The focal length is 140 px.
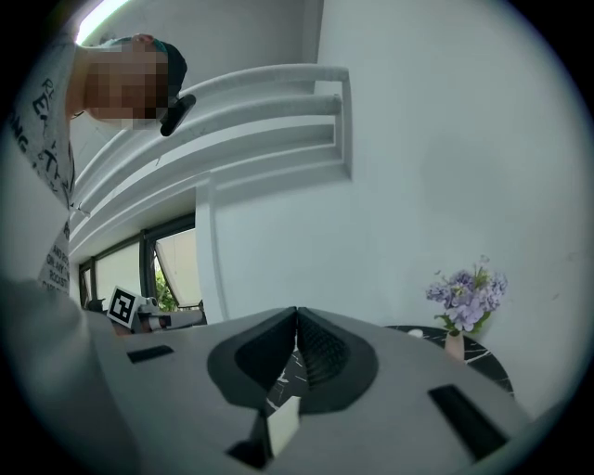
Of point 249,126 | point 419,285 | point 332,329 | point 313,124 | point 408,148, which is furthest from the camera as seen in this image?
point 313,124

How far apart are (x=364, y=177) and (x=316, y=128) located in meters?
0.556

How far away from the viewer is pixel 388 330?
6.6 cm

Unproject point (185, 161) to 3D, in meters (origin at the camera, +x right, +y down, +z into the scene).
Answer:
(-0.869, -0.570, 0.813)

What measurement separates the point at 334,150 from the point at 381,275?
0.957 meters

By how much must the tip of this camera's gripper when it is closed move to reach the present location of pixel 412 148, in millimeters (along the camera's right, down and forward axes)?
(422, -376, 272)

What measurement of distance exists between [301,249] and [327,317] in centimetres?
69.1

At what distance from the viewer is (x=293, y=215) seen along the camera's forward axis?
828mm

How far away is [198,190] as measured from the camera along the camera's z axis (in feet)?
2.644

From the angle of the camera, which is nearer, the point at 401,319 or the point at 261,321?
the point at 261,321

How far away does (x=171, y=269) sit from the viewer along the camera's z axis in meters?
1.151

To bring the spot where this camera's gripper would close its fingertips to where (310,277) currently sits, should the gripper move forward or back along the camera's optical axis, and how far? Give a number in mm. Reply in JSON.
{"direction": "forward", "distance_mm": 635}

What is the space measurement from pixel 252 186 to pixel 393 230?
86.8 cm

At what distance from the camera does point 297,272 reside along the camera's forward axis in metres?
0.747

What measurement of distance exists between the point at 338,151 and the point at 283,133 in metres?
0.437

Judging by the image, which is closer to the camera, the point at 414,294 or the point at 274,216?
the point at 414,294

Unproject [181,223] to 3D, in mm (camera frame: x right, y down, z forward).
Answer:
(-1047, -120, 1023)

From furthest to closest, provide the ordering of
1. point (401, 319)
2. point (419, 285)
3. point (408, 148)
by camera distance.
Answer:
point (401, 319) > point (419, 285) > point (408, 148)

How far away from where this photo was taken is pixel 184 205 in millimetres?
932

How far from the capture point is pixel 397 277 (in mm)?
629

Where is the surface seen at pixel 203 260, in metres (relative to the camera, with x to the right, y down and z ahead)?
(-0.546, 0.135, 0.702)

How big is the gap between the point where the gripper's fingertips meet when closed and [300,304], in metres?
0.675

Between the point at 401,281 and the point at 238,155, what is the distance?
1354 millimetres

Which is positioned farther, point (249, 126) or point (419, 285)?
point (249, 126)

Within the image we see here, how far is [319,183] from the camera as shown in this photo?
892 mm

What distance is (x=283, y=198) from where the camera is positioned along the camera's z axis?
0.853 meters

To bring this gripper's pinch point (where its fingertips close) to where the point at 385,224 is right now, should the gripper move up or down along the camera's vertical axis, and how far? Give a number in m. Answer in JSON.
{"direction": "up", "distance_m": 0.115}
